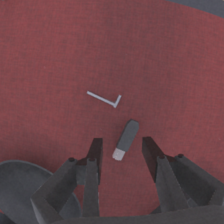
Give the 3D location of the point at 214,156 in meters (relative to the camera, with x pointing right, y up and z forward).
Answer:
(0.158, -0.074, 0.229)

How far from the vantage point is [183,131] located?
21.9 centimetres

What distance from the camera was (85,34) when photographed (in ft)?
0.631

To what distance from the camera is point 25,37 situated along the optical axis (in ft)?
0.627

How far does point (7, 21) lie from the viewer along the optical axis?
18.5 centimetres

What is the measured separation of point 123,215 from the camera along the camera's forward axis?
0.808ft

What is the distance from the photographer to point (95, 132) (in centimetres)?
21.7

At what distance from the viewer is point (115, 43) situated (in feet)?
0.640

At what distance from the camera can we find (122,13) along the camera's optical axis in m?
0.187

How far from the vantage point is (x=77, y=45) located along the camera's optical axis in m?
0.195
